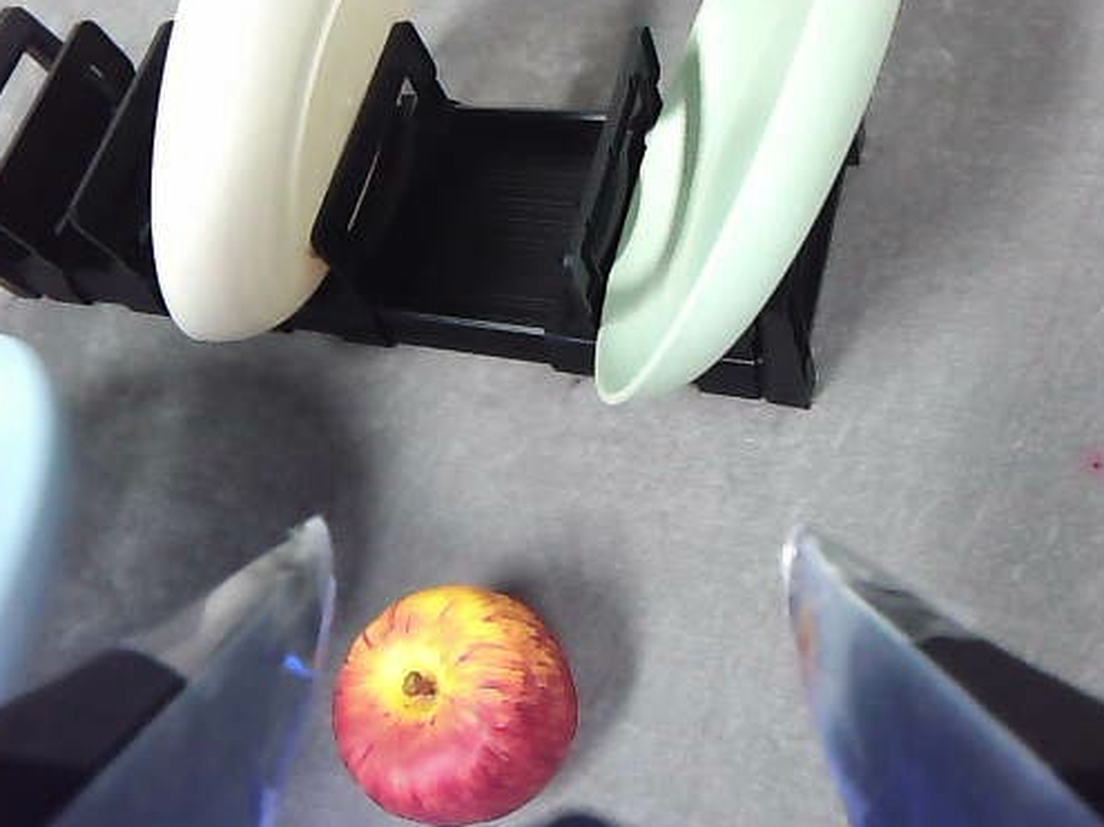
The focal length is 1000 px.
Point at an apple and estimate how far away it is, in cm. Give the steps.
Position in the image: (453, 703)
Opposite edges: (333, 705), (578, 705)
Span in the image = 578 - 333 = 245 px
Real span: about 7.6 cm
Distance from the camera = focal length * real span / span in the image = 1000 * 7.6 / 245 = 31.0 cm
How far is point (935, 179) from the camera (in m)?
0.38
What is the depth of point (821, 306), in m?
0.38
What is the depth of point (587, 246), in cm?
34.8
